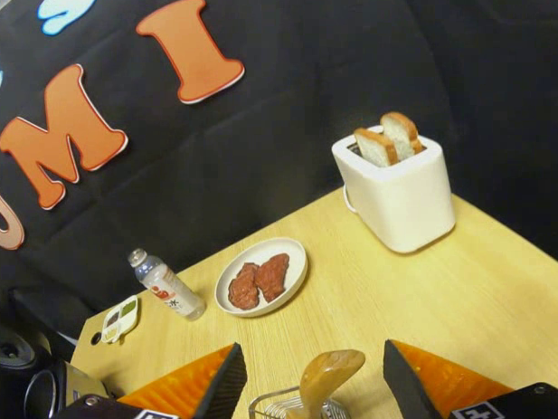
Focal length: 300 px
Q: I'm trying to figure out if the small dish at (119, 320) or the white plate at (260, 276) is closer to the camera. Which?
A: white plate
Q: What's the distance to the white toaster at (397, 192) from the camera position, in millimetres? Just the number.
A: 355
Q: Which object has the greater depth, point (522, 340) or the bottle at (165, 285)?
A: bottle at (165, 285)
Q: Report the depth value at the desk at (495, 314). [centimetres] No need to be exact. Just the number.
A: 25
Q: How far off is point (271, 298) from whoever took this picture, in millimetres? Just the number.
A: 462
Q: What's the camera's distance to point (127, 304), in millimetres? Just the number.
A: 719
